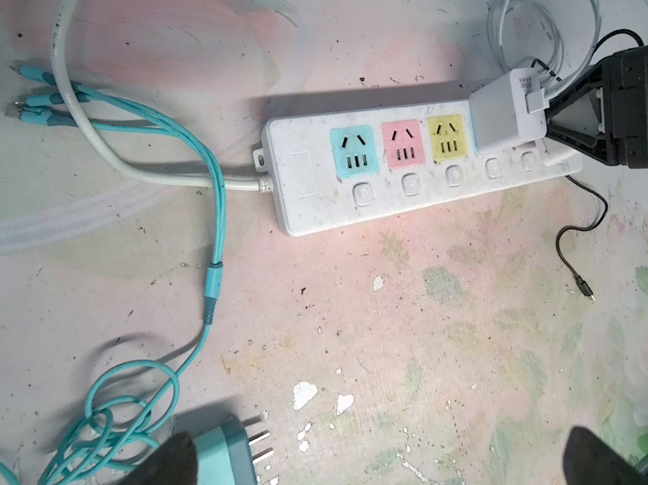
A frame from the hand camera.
[request] What is the depth gap between the gripper fingertips and the power strip seen at column 353, row 167, along the approach direction only (cm)? Round it.
[reply] Approx. 20 cm.
[request] how far left-right is the power strip seen at column 353, row 167 relative to the hand
Measure in cm. Round it.
[reply] Just about 2 cm to the left.
